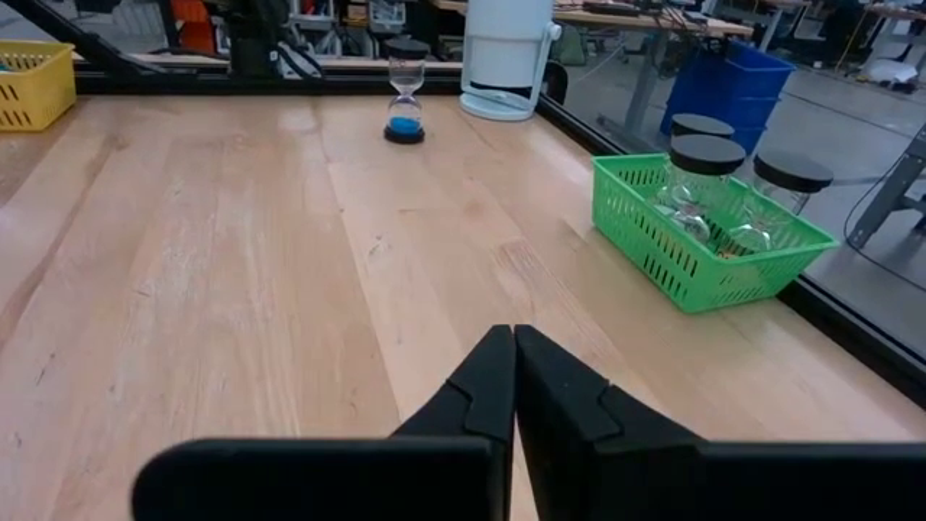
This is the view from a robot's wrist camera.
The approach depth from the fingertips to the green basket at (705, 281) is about 7.3 inches.
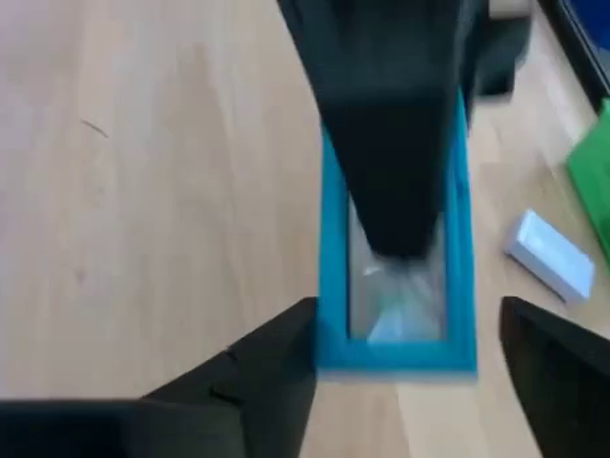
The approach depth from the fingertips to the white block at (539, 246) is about 6.4 inches.
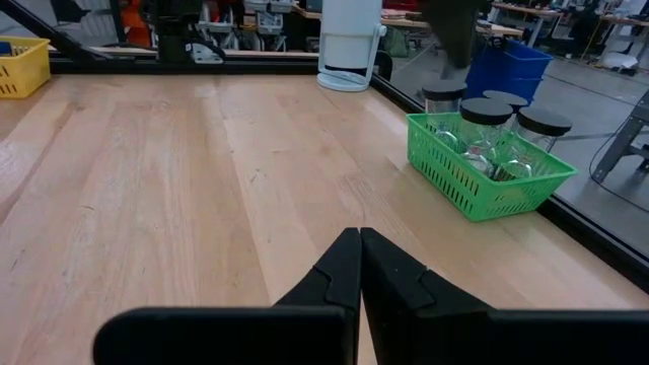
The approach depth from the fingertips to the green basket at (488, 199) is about 7.2 inches.
